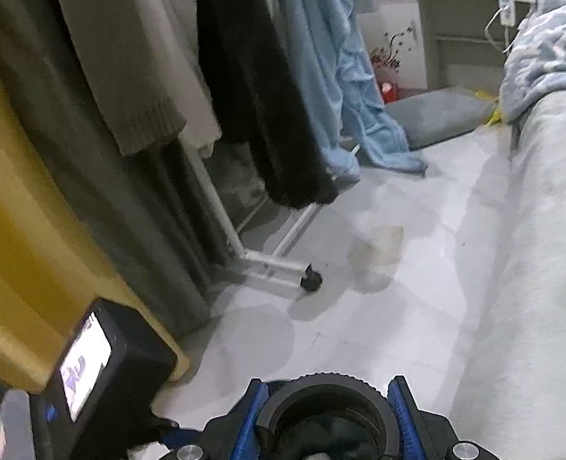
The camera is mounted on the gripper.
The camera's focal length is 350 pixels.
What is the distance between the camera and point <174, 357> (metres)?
About 0.143 m.
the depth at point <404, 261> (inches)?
About 31.1 in.
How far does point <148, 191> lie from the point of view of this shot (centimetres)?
About 69.2 cm.
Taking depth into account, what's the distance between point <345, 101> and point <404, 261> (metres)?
About 0.588 m.
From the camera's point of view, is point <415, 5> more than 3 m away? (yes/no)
No.
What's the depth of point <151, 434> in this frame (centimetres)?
About 20.6 cm.
